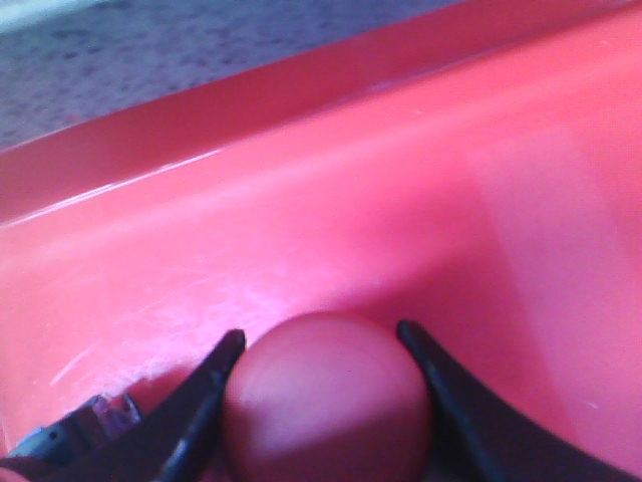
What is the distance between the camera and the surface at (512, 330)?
16.2 centimetres.
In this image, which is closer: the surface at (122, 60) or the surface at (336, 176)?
The surface at (122, 60).
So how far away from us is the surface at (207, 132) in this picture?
16.9 centimetres.
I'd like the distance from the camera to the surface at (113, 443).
7.2 centimetres.
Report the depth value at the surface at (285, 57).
13.7 centimetres.
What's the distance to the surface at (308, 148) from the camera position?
17.7 centimetres.
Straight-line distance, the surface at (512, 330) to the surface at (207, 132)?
12.1 centimetres.
